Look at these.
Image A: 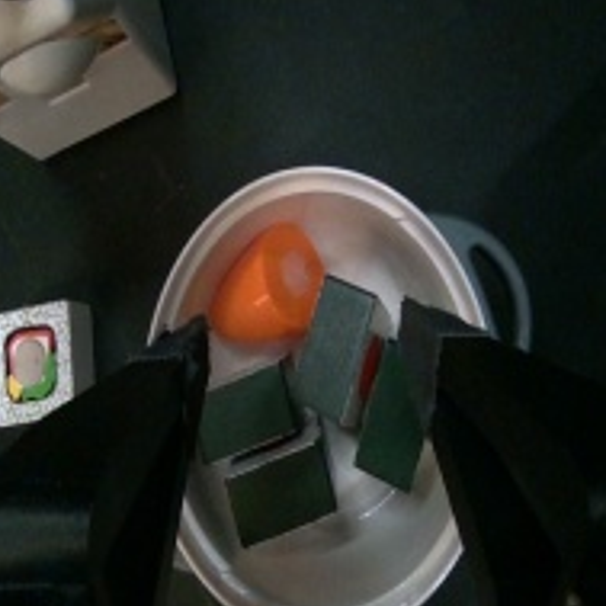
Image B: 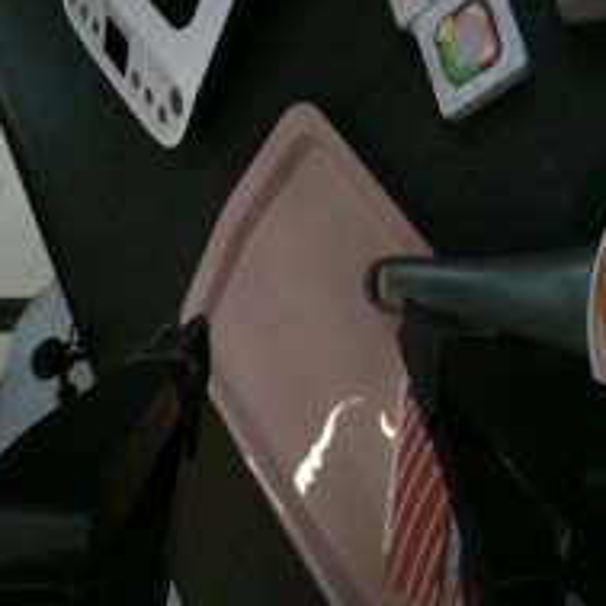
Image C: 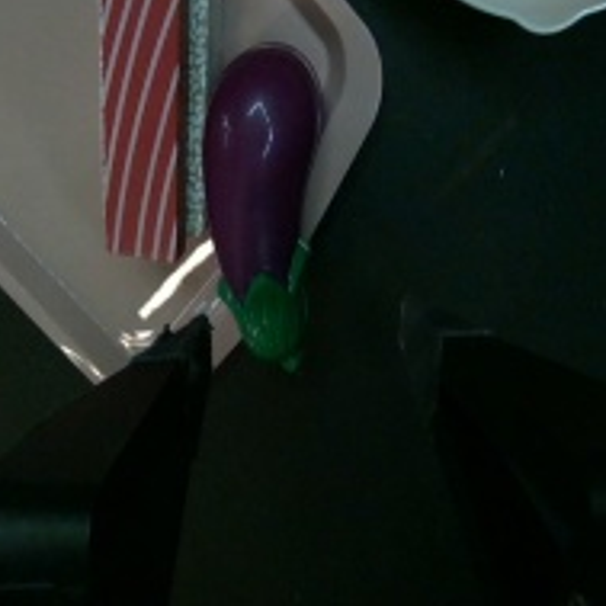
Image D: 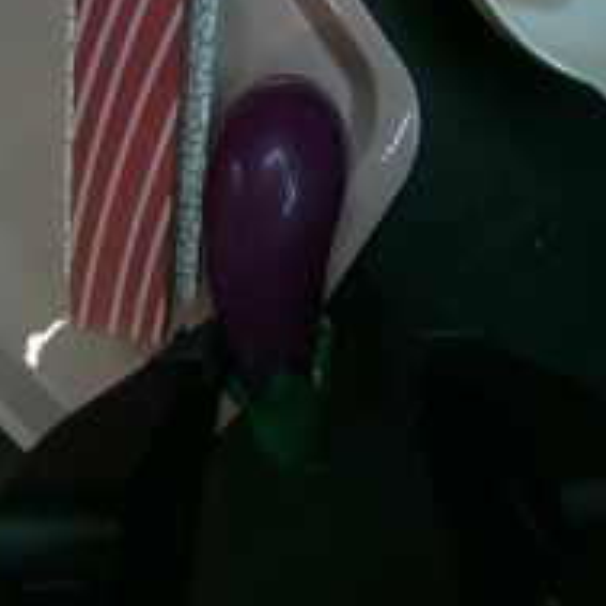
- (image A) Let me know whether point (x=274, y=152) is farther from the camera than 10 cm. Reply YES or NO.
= YES.
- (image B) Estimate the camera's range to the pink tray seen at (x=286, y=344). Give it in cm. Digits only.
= 31.2
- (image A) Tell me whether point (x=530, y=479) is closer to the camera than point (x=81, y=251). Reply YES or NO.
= YES.
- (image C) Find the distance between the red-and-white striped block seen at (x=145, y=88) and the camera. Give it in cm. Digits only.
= 15.5
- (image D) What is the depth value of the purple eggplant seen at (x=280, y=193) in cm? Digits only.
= 12.1
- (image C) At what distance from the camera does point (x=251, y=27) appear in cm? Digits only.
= 18.4
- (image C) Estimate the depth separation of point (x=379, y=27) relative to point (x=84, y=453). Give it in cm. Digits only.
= 10.1
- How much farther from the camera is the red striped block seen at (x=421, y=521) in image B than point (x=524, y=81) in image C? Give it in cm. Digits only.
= 5.4
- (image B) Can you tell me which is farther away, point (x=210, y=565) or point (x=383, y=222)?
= point (x=210, y=565)
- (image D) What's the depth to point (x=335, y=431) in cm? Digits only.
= 18.1
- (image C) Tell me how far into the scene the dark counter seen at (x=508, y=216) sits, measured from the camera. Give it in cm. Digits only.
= 19.1
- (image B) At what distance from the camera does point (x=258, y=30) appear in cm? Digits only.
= 30.9
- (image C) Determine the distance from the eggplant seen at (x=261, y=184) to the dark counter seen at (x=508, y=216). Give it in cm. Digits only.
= 9.6
